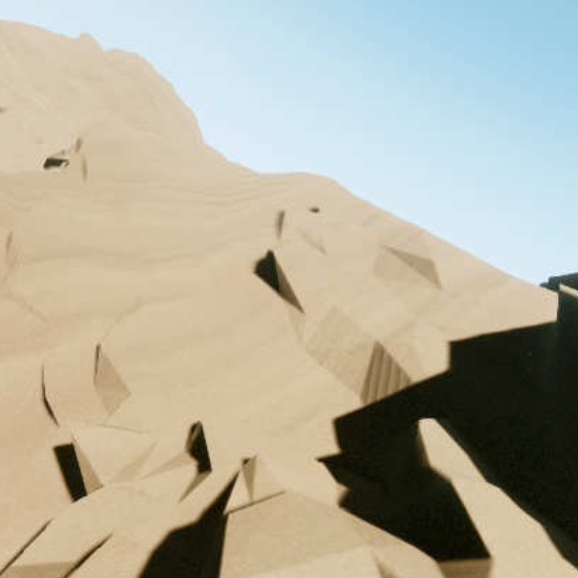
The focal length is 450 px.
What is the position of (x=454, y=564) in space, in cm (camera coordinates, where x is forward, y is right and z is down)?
(165, 63, 103)

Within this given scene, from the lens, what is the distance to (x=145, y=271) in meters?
5.81

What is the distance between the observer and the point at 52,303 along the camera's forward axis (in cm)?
521

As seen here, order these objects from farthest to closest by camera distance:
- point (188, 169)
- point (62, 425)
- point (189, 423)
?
point (188, 169) → point (62, 425) → point (189, 423)

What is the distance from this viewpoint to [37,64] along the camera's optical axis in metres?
48.1

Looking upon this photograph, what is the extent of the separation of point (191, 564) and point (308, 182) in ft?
23.6

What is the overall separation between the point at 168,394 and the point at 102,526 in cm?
140

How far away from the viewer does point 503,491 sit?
81.4 inches

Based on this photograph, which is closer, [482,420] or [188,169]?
[482,420]

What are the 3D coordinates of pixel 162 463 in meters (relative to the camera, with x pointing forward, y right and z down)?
(3.19, -0.81, 1.16)

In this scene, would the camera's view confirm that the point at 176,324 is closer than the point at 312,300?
No

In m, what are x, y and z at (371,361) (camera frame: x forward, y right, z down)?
(3.59, 0.68, 0.58)

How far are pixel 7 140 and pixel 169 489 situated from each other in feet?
107

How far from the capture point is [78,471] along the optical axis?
381cm

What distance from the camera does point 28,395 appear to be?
4.55m

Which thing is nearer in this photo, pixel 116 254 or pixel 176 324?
pixel 176 324

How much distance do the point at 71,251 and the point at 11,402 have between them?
196 centimetres

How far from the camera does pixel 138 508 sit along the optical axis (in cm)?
274

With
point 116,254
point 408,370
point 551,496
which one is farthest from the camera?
point 116,254

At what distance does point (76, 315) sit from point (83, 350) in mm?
514

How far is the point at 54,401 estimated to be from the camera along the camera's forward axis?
434 cm

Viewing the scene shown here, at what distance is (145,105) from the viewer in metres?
56.1

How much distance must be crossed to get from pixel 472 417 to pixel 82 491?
2892 millimetres
